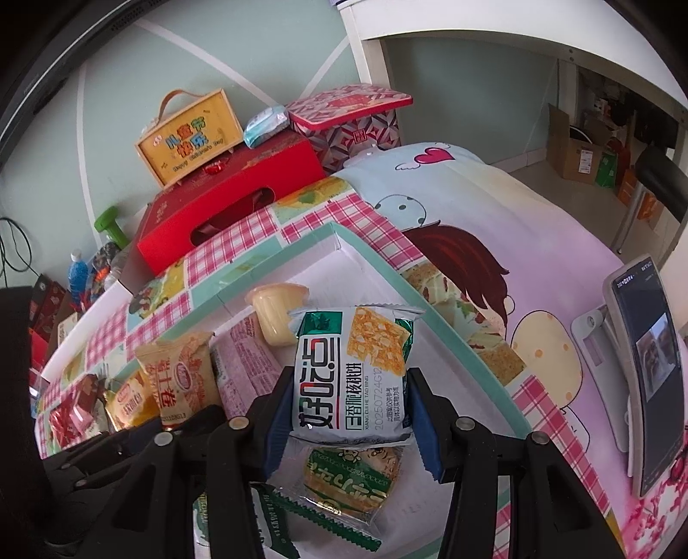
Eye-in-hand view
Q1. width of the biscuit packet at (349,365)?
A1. ~46 millimeters.

